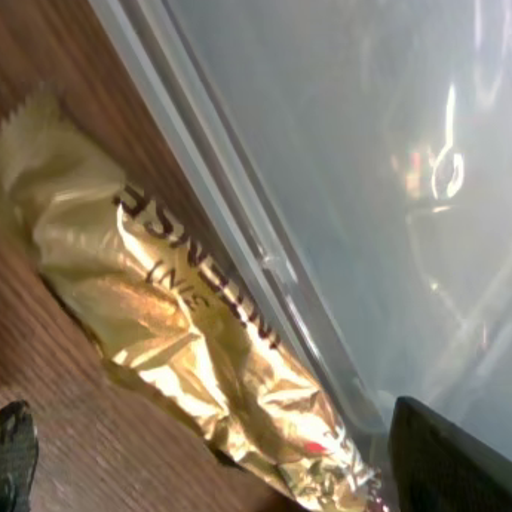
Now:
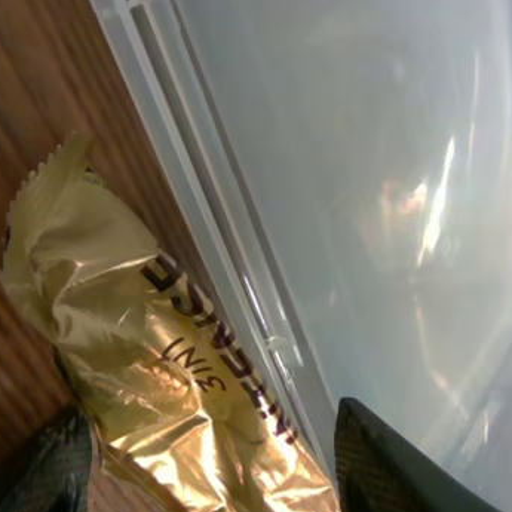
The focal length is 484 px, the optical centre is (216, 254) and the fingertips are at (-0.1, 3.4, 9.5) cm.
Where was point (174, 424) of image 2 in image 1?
[169, 341]
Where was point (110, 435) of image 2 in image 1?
[110, 350]
